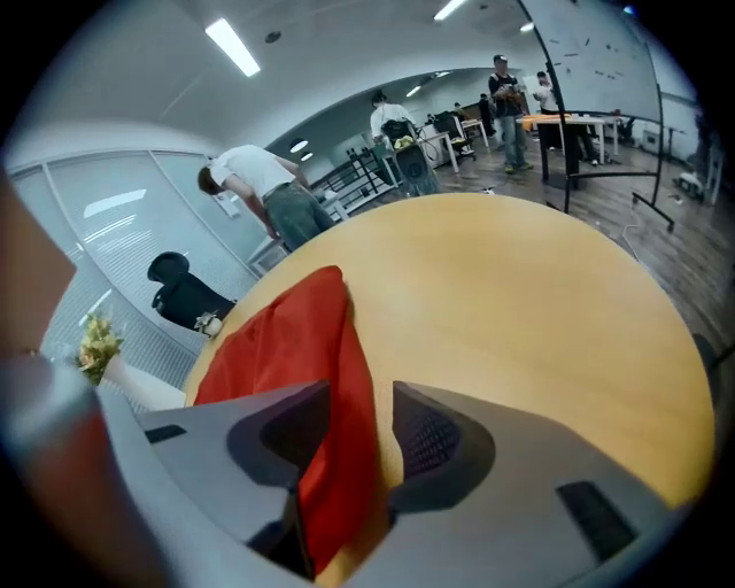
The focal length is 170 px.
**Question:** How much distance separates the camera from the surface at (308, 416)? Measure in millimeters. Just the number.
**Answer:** 83

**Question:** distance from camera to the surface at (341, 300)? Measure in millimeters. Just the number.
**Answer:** 192

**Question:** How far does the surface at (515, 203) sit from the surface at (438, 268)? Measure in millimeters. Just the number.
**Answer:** 170

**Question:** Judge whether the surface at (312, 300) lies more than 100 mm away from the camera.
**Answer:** yes

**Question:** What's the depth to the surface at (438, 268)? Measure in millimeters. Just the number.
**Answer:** 188

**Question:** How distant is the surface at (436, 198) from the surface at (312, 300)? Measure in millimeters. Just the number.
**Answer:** 328

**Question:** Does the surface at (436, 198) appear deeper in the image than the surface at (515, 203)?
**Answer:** yes

